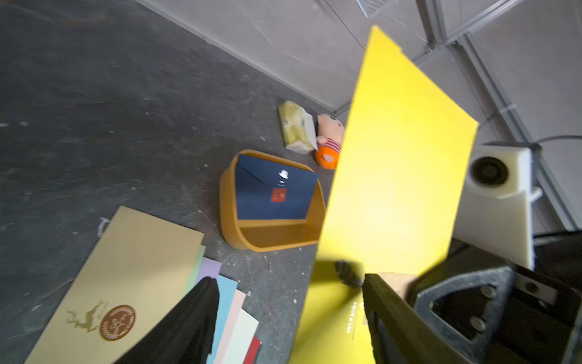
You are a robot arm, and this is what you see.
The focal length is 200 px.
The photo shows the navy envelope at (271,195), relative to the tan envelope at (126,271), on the right.
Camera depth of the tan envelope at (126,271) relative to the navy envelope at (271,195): closer.
